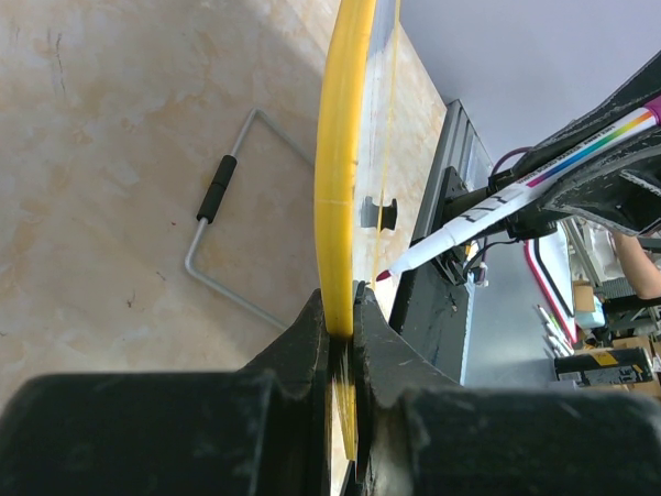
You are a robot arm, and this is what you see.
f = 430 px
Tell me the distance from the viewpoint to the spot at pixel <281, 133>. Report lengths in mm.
It's about 349 mm away.
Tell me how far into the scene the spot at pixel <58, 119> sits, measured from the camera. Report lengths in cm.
21.5 cm, roughly.
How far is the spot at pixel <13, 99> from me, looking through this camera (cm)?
20.2 cm or so.
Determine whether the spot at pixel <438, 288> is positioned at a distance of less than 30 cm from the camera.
no
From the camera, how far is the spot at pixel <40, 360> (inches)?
Close to 7.2 in.
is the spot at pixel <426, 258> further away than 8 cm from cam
yes
